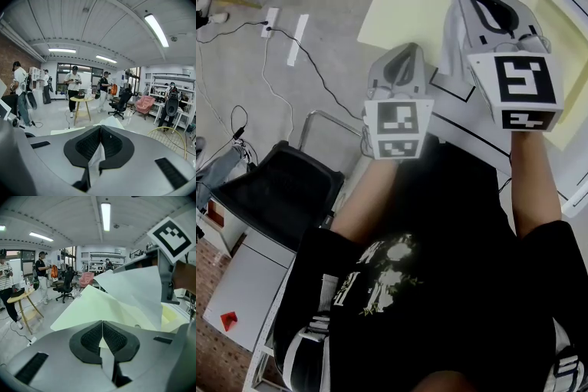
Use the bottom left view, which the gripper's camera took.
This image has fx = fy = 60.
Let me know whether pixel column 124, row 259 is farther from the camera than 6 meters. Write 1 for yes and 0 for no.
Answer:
0
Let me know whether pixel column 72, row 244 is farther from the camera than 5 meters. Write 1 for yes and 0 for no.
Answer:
0
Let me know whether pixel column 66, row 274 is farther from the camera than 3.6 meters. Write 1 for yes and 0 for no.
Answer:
0
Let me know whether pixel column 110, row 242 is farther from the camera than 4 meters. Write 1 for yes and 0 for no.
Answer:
0
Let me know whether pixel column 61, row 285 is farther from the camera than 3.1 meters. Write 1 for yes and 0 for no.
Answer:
0
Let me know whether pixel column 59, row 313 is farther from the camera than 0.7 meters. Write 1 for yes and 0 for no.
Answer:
1
